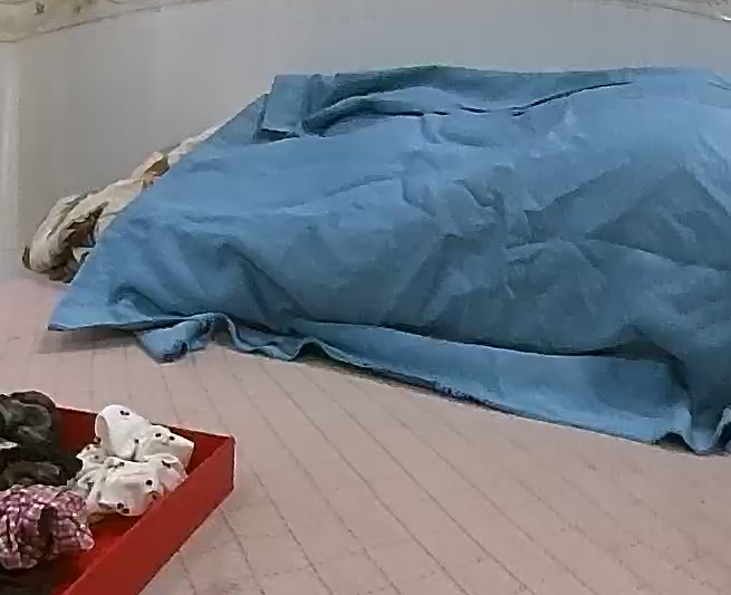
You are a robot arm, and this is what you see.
How much distance separates the camera from point x=96, y=274?
[A] 0.790 metres
[B] 0.403 metres
[A]
Which one is closer to the lens, point x=286, y=293 or point x=445, y=42, in this image?
[A] point x=286, y=293
[B] point x=445, y=42
[A]
How much farther away does point x=583, y=402 sit than point x=32, y=563?
[A] 0.216 metres
[B] 0.309 metres
[B]
In three-dimensional space, how far apart are point x=117, y=170 and point x=286, y=293?
[A] 0.364 metres
[B] 0.679 metres
[B]
Which is the more distant of point x=117, y=170 and point x=261, y=112?
[A] point x=117, y=170
[B] point x=261, y=112
[A]
I'm wondering how far point x=445, y=42 is from point x=583, y=402.
[A] 2.450 metres
[B] 1.560 metres
[C] 0.993 metres
[D] 0.632 metres
[D]
I need the actual distance from point x=261, y=112 to point x=96, y=274, not the on-screen one.
[A] 0.586 metres
[B] 0.368 metres
[B]
